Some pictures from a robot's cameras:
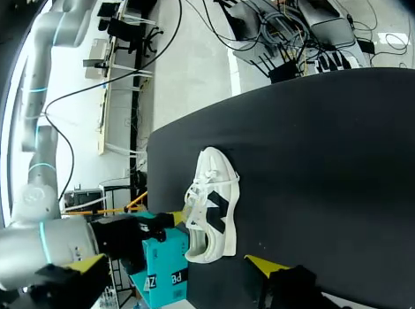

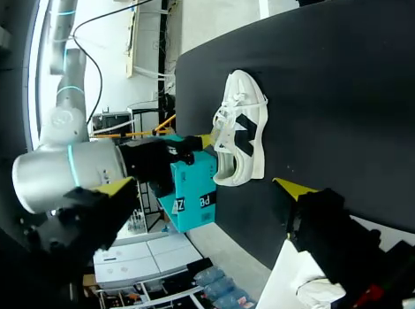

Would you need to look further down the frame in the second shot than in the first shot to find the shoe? No
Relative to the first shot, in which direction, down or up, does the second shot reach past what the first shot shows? Down
